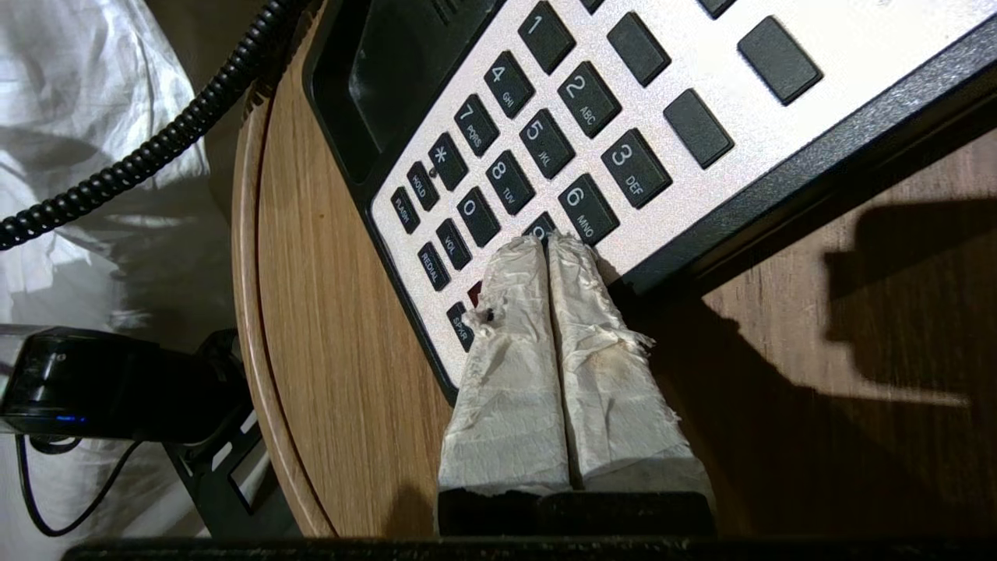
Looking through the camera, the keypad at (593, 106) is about 12 cm away.
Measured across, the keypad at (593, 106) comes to 1 cm.
